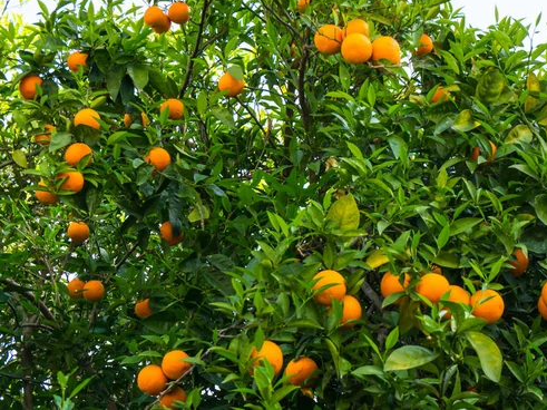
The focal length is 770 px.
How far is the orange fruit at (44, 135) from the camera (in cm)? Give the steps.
Edges: (49, 124), (40, 144)
Physical size: about 8.5 cm
Apparent size = sqrt((49 - 40)^2 + (144 - 124)^2) = 22 px
Distance = focal length * physical size / apparent size = 770 * 8.5 / 22 = 297.5 cm
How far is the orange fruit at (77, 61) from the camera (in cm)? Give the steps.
Edges: (66, 61), (86, 61)
Physical size: about 7.9 cm
Apparent size = 86 - 66 = 20 px
Distance = focal length * physical size / apparent size = 770 * 7.9 / 20 = 304.1 cm
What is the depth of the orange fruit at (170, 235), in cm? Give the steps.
Edges: (161, 224), (180, 242)
Physical size: about 9.6 cm
Apparent size = sqrt((180 - 161)^2 + (242 - 224)^2) = 26 px
Distance = focal length * physical size / apparent size = 770 * 9.6 / 26 = 284.3 cm
